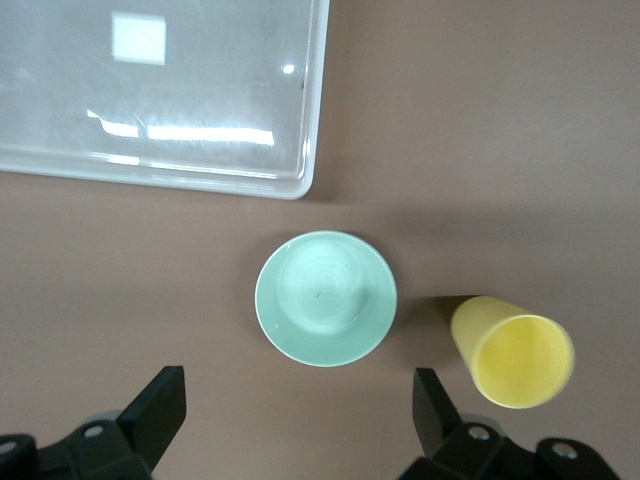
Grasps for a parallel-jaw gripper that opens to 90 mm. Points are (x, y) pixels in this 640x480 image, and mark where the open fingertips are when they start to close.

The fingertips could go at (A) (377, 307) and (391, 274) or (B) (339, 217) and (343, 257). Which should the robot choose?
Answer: B

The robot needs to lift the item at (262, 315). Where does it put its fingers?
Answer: [[365, 291], [402, 290]]

